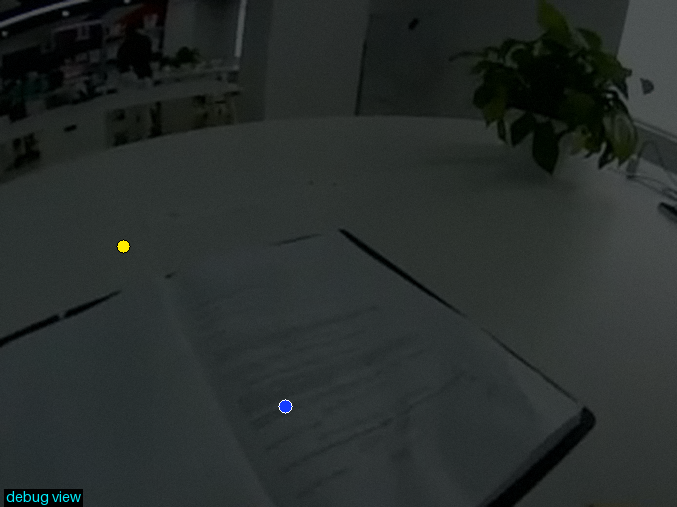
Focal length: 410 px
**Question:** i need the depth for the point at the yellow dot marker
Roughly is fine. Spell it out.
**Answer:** forty-two centimetres

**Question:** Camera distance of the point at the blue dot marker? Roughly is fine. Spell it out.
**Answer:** twenty-two centimetres

